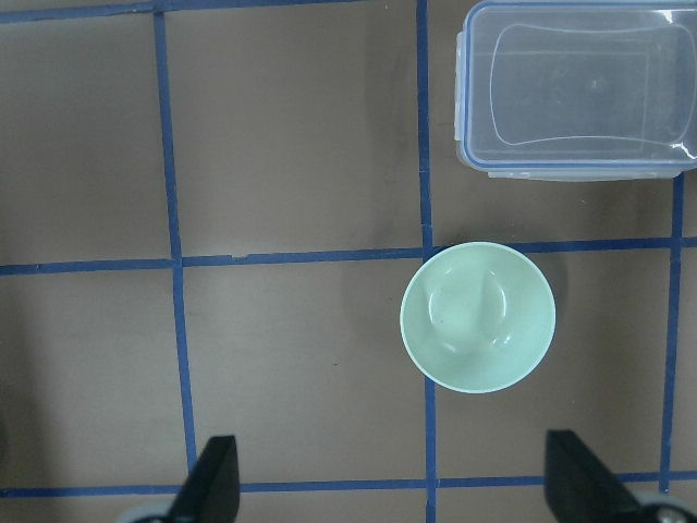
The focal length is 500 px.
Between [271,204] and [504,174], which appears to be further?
[271,204]

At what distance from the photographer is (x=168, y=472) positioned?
0.523 metres

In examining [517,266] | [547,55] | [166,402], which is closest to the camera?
[547,55]

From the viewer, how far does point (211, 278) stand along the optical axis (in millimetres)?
495

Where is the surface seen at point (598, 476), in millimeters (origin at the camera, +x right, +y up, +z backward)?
(57, -51, -118)

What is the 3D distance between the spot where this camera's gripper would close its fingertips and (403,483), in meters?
0.401

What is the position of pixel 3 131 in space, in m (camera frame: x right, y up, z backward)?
(-0.338, 0.122, -0.481)

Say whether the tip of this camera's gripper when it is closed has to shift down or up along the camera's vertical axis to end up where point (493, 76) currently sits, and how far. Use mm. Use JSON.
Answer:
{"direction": "up", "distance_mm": 203}

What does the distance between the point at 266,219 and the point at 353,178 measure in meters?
0.093

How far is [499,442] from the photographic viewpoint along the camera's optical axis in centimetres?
51.3

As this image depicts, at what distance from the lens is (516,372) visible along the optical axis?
1.487 feet

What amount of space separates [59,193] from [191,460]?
0.979 ft

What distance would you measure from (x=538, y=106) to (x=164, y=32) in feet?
1.121

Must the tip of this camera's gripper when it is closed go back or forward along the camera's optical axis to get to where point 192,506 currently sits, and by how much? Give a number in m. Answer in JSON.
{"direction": "back", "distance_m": 0.050}

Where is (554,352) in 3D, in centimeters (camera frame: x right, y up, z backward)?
(19.9, -9.4, -50.0)

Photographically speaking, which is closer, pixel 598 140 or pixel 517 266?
pixel 598 140

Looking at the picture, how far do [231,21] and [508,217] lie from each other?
1.043 feet

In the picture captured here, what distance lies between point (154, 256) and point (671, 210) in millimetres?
502

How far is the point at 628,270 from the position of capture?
488 mm

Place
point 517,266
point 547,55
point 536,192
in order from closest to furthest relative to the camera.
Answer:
1. point 547,55
2. point 517,266
3. point 536,192

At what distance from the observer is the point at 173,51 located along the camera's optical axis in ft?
1.539

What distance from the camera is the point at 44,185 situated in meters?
0.487

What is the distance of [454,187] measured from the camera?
1.580 feet

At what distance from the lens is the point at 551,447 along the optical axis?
141 mm

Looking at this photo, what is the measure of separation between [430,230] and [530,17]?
0.648 ft

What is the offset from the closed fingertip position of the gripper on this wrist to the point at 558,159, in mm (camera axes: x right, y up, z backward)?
(153, 140, -246)

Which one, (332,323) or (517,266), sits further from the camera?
(332,323)
